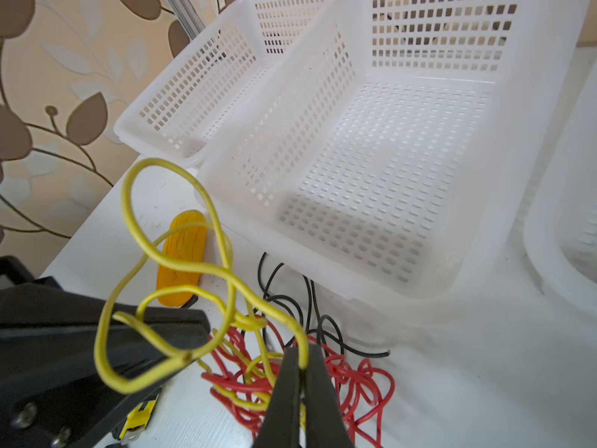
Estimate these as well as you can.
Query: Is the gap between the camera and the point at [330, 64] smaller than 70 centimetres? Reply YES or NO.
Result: YES
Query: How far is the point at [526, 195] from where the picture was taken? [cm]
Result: 15.1
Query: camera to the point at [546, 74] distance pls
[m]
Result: 0.173
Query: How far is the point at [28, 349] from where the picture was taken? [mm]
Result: 91
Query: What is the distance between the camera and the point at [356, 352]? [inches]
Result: 9.2
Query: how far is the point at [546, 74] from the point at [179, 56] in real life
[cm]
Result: 50.4
